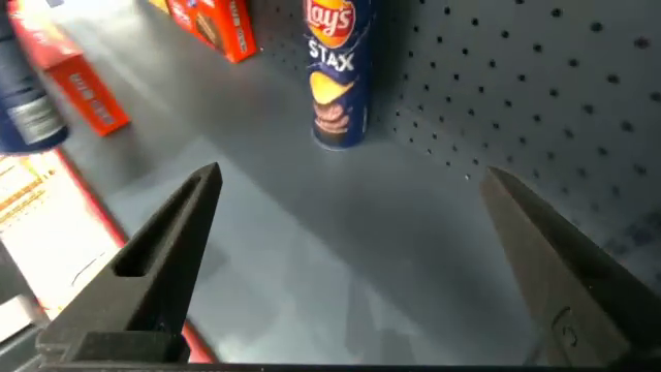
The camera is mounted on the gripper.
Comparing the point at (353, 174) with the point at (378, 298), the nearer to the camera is the point at (378, 298).
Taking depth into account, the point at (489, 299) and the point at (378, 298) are 3.9 in apart.
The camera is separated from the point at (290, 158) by 15.9 in.
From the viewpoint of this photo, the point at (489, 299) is 11.9 in away.
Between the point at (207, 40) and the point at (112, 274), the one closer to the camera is the point at (112, 274).
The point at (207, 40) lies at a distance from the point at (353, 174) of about 13.2 in.
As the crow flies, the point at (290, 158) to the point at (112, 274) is 13.0 in.
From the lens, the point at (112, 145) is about 16.5 in away.
